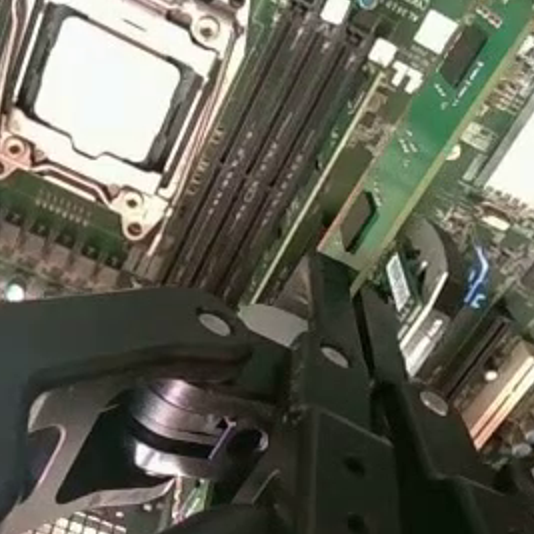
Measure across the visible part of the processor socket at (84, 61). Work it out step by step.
Physical span ≈ 7.5 cm
Edges: (13, 28), (213, 121)
Apparent span = √((213 − 13)² + (121 − 28)²) = 221 px
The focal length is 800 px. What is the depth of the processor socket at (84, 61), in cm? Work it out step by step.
Depth = focal length × physical span / apparent span = 800 × 7.5 / 221 = 27.1 cm
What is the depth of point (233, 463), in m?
0.116
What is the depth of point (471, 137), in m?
0.292
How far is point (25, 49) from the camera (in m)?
0.272
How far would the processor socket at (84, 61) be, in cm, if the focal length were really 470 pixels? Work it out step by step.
Depth = focal length × physical span / apparent span = 470 × 7.5 / 221 = 16.0 cm
